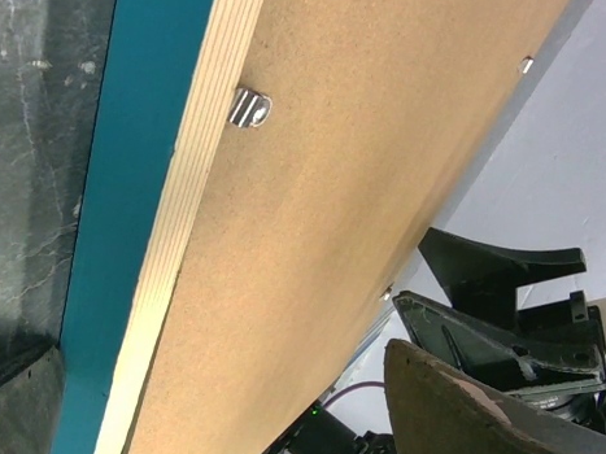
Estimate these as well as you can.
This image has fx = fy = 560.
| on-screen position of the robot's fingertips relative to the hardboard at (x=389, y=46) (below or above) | Below. |
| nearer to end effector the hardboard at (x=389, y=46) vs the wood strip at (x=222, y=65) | The wood strip. |
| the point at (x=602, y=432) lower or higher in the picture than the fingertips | Lower. |
